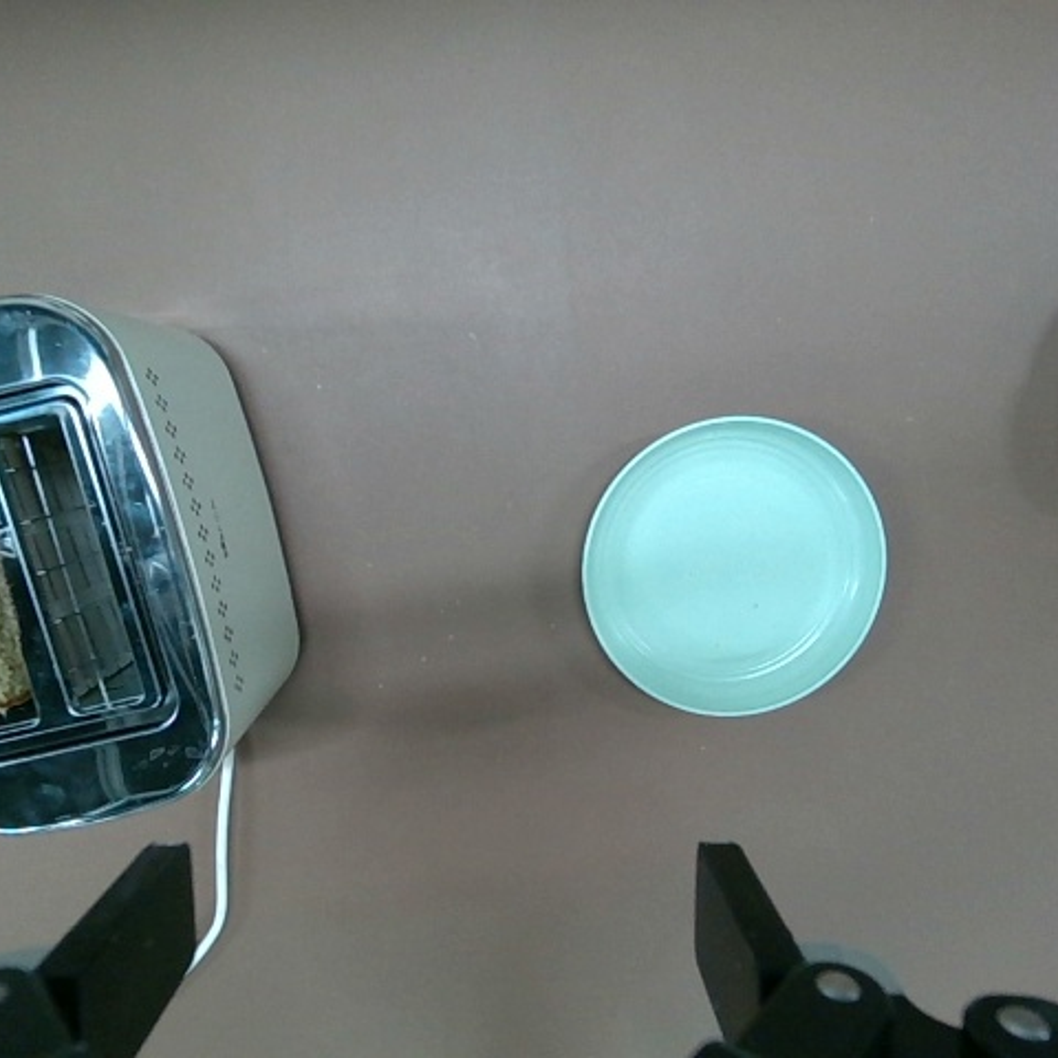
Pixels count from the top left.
Q: Which way should the gripper drift, left or right, to bump into the toaster?
1) left 2) right
A: 1
Q: Would the centre of the photo get closer to the blue plate @ 737,538 if the blue plate @ 737,538 were nudged slightly rightward?
1) yes 2) no
A: 2
